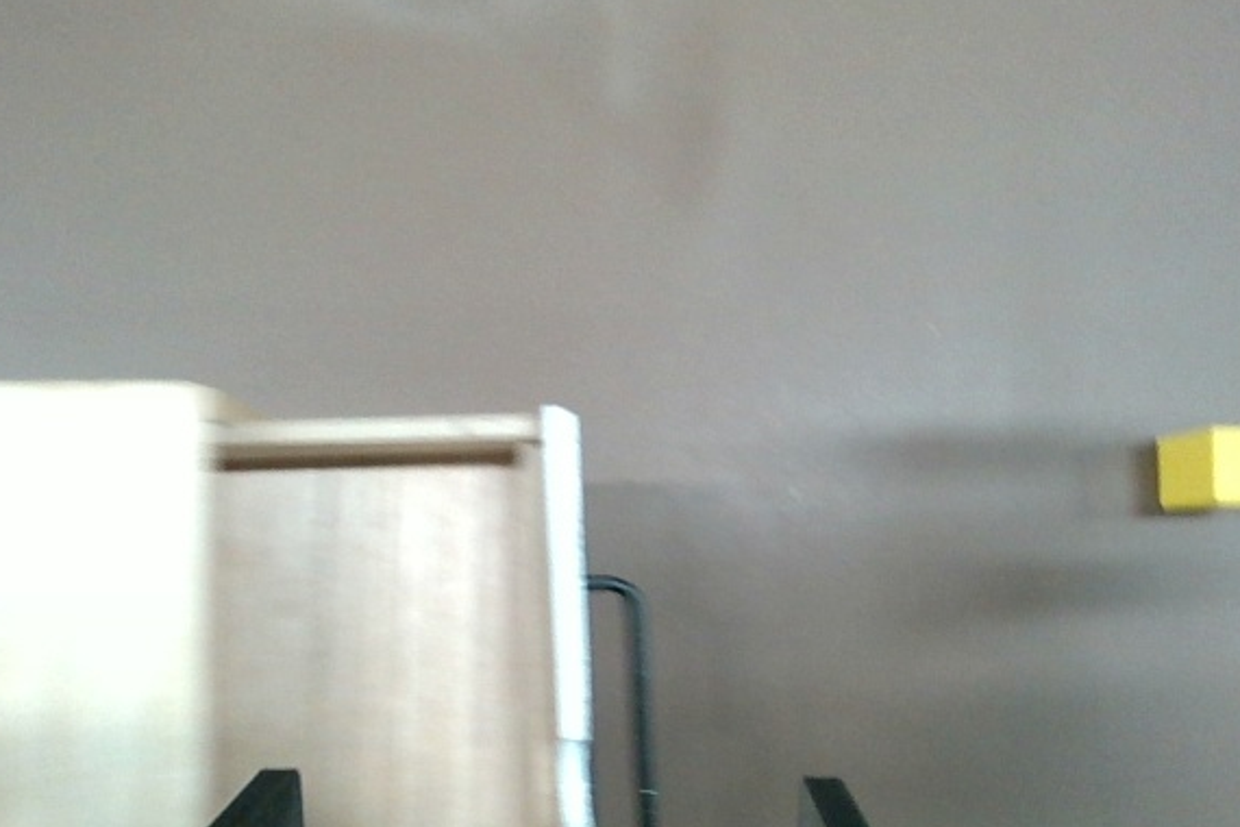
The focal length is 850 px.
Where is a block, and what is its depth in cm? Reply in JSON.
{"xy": [1214, 468], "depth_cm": 54.3}
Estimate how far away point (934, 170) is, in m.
0.586
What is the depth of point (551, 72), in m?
0.561
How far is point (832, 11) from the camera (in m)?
0.587
